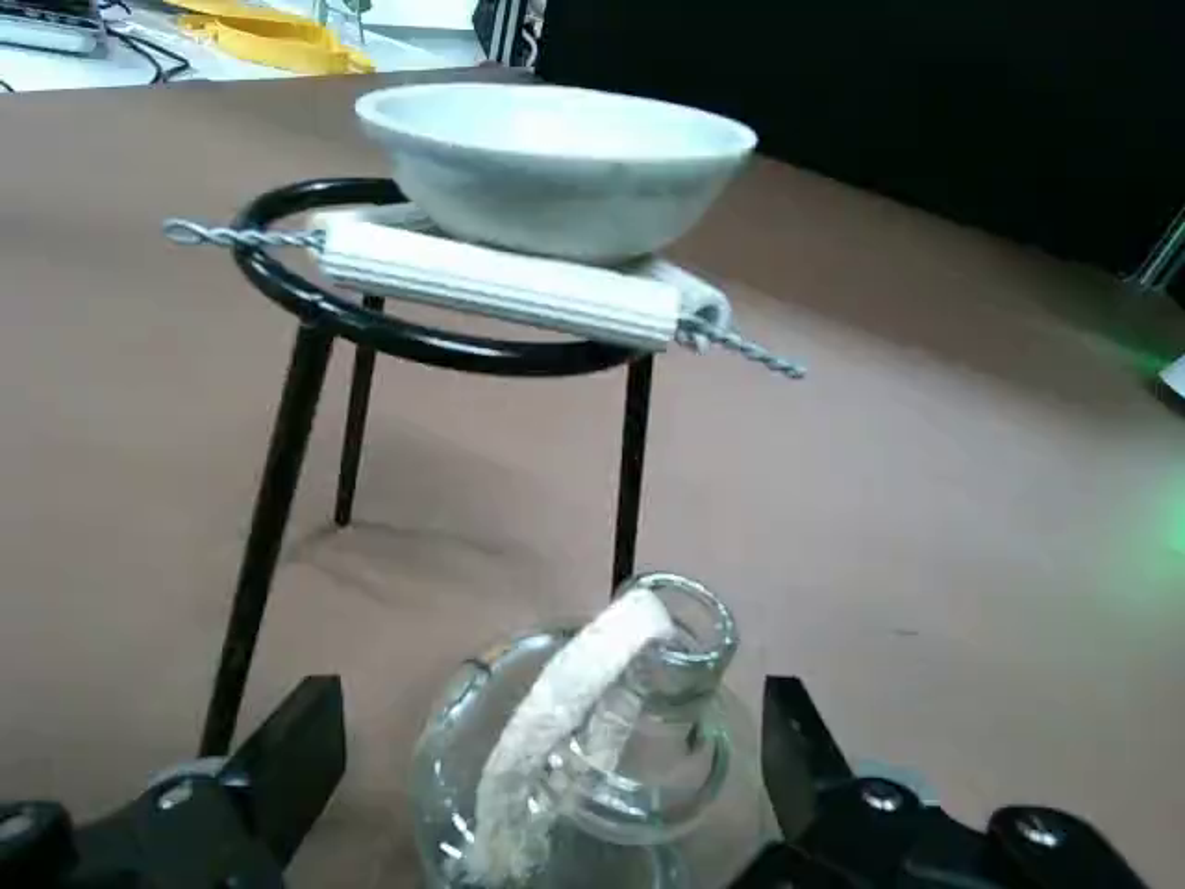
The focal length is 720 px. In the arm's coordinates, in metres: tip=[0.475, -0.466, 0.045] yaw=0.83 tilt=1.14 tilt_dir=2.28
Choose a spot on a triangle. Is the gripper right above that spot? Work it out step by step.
Triangle: pixel (498, 280)
Where the gripper would land: (557, 687)
Error right in the image ≈ -0.028 m
Error up in the image ≈ 0.003 m
Image right, in the arm's axes = (cos(yaw), sin(yaw)) = (cos(0.83), sin(0.83)) = (0.675, 0.738)
Image up, in the arm's axes = (-sin(yaw), cos(yaw)) = (-0.738, 0.675)
Move = error right × image right + error up × image up = -0.028 × (0.675, 0.738) + 0.003 × (-0.738, 0.675) = (-0.021, -0.019) m
New position = tip + move = (0.475, -0.466) + (-0.021, -0.019) = (0.454, -0.485) m
Length of the move = √((-0.021)² + (-0.019)²) = 0.028 m
Lined up (within 0.02 m)? 0.028 ≥ 0.02, so no
